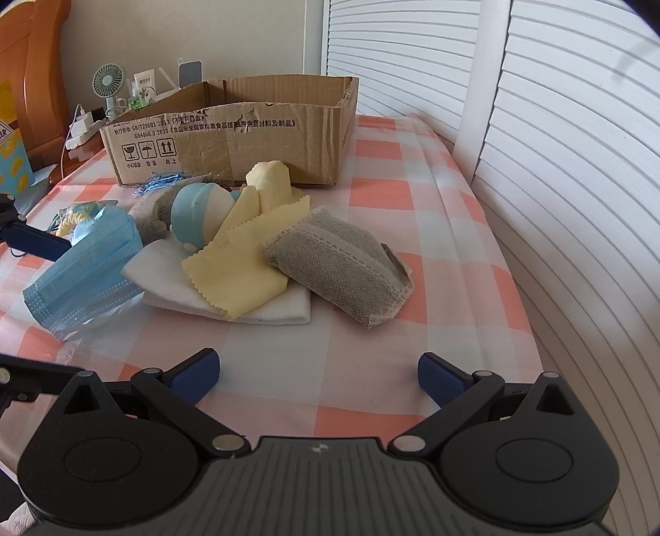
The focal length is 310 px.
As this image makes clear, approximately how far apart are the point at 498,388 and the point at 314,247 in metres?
0.13

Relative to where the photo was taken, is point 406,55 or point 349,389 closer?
point 349,389

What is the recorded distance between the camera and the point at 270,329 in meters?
0.16

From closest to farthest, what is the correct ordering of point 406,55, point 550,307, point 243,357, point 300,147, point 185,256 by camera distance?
1. point 243,357
2. point 185,256
3. point 300,147
4. point 550,307
5. point 406,55

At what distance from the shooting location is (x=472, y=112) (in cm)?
31.1

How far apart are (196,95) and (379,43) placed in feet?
1.36

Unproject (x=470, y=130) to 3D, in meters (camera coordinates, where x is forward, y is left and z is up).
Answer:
(0.327, -0.190, 0.194)

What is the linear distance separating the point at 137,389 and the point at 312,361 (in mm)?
88

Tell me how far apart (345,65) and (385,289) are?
804 mm

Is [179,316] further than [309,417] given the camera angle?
Yes

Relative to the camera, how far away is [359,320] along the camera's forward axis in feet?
0.52

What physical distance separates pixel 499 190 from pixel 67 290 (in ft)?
1.37

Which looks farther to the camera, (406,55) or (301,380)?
(406,55)

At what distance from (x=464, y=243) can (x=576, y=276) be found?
0.15 metres

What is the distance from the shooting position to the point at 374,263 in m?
0.17

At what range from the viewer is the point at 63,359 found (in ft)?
0.44

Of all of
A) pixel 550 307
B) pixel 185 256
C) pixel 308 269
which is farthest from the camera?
pixel 550 307

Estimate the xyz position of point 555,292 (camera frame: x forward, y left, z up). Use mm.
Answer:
(261, -250, -12)

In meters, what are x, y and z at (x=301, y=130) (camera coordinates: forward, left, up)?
(0.224, 0.016, 0.121)

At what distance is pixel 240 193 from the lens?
0.646 ft

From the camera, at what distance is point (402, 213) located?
0.786 ft

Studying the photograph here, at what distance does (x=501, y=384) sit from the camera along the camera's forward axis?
0.278 feet

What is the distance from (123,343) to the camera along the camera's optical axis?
5.91 inches
